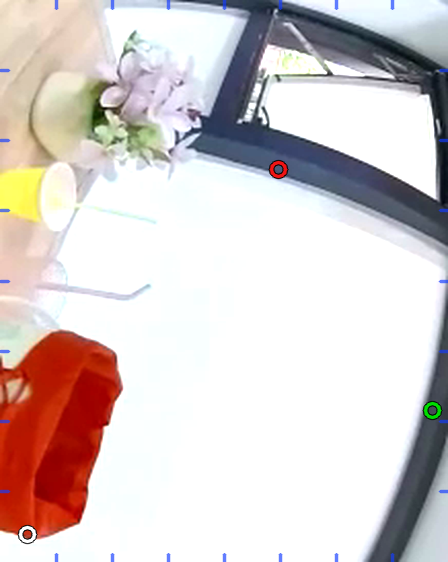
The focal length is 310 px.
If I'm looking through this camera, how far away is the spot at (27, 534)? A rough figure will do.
132 mm
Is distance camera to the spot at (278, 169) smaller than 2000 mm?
Yes
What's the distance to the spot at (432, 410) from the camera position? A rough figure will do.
831 mm
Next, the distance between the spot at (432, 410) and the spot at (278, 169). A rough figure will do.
830 mm
